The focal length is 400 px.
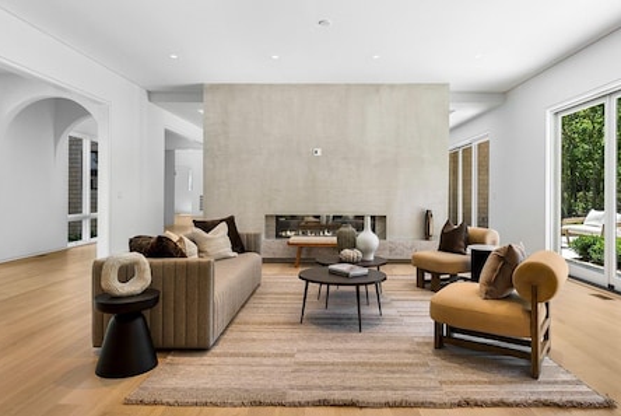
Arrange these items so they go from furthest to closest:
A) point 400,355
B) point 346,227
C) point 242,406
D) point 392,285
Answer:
point 346,227 → point 392,285 → point 400,355 → point 242,406

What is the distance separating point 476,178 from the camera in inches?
353

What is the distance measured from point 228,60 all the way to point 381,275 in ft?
12.5

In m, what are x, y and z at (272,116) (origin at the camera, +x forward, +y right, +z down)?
(6.73, -0.64, -1.54)

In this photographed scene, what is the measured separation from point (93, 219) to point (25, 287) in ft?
13.7

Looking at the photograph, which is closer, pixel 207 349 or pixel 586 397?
pixel 586 397

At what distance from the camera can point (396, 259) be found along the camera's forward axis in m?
6.74

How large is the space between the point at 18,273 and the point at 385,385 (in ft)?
17.9

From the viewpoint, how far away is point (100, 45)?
5.15 meters

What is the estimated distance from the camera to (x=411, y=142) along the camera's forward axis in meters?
6.68

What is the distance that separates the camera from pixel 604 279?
4888mm

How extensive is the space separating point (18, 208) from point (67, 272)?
6.11ft

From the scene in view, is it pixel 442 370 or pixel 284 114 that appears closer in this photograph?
pixel 442 370

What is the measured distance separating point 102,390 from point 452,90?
688cm

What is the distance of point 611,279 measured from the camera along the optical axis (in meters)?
4.78

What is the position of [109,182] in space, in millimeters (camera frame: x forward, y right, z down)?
(6252, -3081, -401)

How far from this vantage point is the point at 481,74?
620 cm

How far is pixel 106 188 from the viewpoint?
626cm

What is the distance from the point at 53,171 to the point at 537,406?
7953 mm

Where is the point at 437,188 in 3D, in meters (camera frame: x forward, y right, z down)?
(6.70, 2.13, -0.34)

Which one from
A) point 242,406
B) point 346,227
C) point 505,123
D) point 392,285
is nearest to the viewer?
point 242,406

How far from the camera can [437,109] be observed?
6.64m
